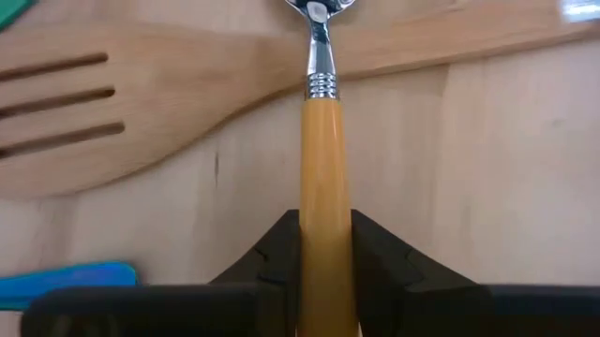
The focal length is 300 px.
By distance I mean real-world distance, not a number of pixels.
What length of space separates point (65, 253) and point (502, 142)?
0.578ft

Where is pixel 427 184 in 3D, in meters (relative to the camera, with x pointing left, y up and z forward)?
(-0.053, -0.006, 0.124)

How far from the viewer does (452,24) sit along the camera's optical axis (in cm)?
12.0

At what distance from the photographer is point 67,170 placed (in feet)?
0.354

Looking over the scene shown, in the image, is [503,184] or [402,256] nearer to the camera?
[402,256]

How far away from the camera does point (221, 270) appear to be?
0.113m

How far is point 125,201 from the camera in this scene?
111 mm

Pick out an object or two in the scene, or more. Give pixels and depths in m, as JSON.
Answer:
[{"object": "spoon", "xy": [324, 140], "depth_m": 0.095}, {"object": "slotted wooden spatula", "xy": [122, 103], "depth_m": 0.109}]

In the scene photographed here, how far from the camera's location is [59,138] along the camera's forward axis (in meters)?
0.107

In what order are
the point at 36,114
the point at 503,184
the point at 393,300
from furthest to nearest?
the point at 503,184 → the point at 36,114 → the point at 393,300

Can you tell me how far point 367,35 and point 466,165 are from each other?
0.067 meters

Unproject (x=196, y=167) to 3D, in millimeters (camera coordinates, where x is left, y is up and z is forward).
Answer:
(38, 1, 114)

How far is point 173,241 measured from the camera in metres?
0.112

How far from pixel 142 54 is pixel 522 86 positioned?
15.7 centimetres

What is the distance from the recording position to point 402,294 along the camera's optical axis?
0.061 metres

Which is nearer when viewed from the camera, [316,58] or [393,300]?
[393,300]

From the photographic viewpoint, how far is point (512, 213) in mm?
127

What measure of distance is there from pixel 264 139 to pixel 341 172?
0.037m
